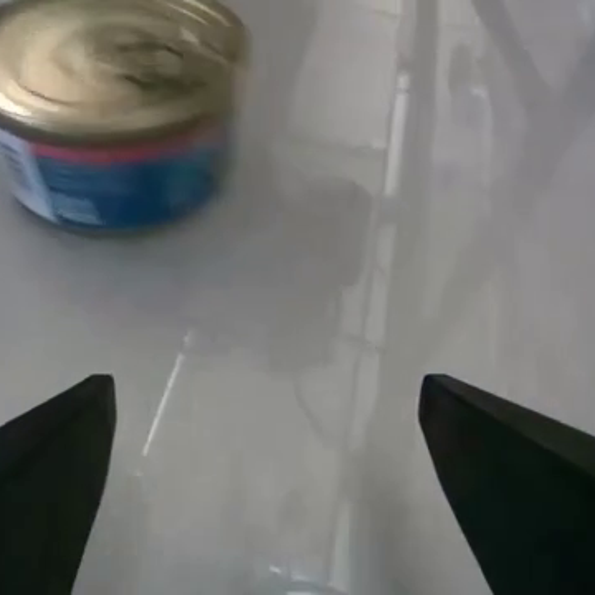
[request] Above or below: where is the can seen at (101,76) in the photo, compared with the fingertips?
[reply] Above.
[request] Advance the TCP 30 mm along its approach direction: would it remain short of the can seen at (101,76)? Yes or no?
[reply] Yes
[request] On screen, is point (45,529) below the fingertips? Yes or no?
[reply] Yes.
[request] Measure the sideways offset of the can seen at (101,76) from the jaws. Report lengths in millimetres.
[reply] 44 mm left.
